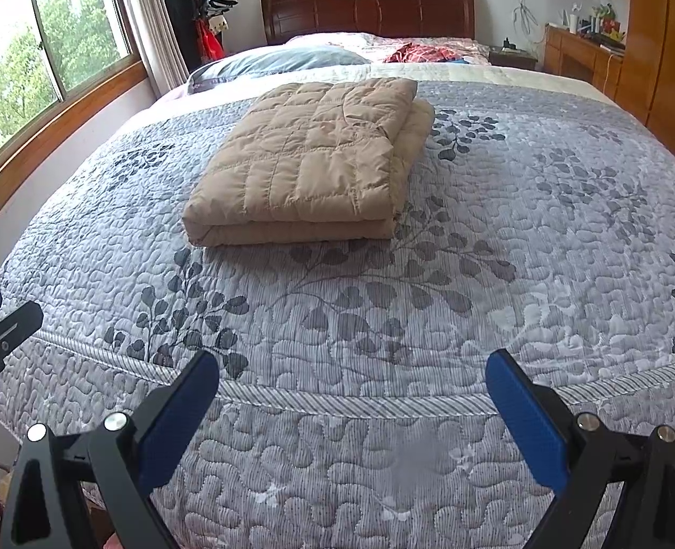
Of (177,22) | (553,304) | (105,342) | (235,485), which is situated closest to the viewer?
(235,485)

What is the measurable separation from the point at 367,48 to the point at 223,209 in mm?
2210

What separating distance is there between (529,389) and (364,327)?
18.5 centimetres

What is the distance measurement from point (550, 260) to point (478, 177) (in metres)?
0.15

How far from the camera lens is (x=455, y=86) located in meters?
0.56

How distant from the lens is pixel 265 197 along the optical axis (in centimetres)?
27.5

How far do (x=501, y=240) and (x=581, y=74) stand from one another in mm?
2506

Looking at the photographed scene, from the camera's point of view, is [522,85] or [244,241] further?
[522,85]

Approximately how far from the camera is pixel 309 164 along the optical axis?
282mm

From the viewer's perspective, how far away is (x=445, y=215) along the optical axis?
1.080 feet

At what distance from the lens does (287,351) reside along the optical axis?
0.26 metres

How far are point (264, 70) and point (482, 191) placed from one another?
101.2 centimetres

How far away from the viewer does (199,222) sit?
302mm

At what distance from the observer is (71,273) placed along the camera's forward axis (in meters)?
0.37

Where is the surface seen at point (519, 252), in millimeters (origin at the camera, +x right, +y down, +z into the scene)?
(178, -21, 285)

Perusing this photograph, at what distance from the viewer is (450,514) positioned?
0.16 metres

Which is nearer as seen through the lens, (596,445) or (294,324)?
(596,445)

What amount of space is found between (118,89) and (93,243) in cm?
171.8

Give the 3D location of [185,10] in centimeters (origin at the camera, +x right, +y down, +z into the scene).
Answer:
(-112.3, -186.6, 158.0)

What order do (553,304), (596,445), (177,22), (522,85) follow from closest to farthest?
(596,445)
(553,304)
(522,85)
(177,22)

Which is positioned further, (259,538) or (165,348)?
(165,348)

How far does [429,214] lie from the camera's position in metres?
0.33

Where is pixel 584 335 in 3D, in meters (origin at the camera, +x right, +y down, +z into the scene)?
(0.212, 0.055, 0.220)
